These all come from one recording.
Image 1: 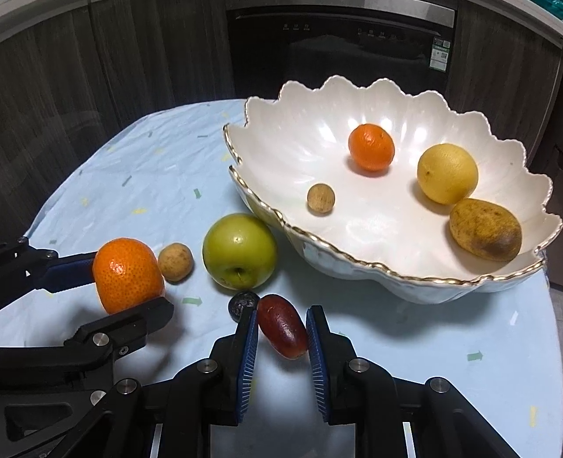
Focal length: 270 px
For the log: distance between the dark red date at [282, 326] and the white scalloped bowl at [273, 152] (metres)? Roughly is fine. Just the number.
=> 0.17
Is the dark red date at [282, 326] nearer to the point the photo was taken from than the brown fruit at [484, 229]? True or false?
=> true
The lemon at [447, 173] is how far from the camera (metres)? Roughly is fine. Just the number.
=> 0.18
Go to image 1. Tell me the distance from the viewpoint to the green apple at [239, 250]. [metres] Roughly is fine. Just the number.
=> 0.15
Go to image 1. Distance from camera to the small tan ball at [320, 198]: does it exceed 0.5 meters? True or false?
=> false
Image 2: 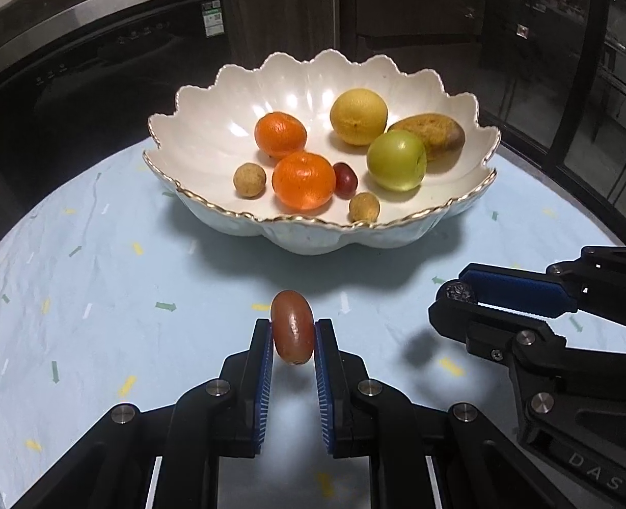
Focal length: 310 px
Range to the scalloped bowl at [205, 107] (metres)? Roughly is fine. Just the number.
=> 0.27
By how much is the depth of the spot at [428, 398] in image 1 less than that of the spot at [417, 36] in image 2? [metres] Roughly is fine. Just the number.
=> 0.70
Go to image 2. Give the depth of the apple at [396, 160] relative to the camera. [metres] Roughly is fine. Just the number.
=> 0.22
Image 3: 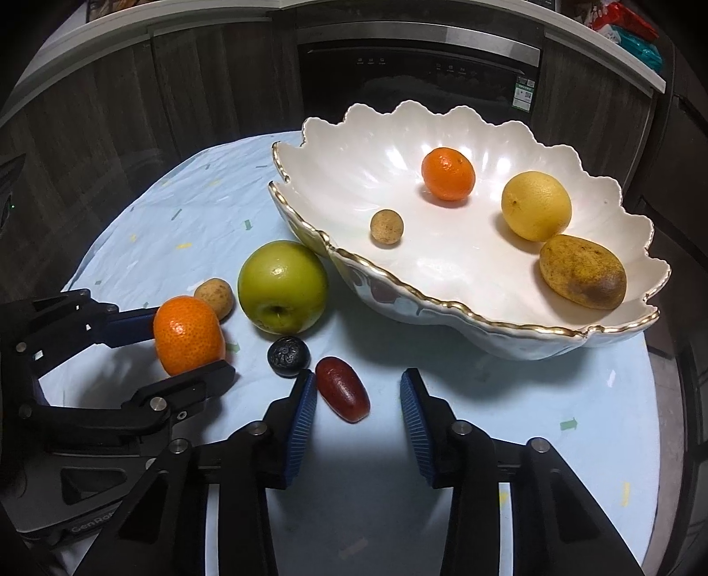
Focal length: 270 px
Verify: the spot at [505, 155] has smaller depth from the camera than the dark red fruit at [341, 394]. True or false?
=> false
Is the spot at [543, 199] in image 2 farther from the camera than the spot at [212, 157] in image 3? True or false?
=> false
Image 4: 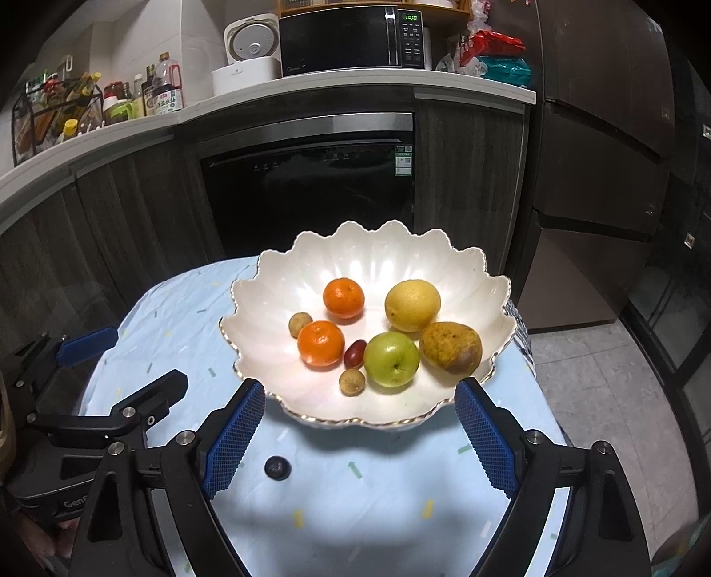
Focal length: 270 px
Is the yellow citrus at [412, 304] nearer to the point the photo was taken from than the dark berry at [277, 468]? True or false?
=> false
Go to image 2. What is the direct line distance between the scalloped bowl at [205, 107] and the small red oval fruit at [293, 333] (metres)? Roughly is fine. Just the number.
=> 0.26
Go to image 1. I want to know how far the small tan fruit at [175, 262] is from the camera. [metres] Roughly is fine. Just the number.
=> 0.17
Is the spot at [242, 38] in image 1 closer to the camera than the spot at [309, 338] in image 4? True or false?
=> false
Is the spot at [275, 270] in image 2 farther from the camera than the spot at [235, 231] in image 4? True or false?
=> false
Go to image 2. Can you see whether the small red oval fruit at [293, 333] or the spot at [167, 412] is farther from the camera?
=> small red oval fruit at [293, 333]
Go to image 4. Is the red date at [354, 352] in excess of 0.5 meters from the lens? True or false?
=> false
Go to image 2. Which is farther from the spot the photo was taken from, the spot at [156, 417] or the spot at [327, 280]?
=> spot at [327, 280]
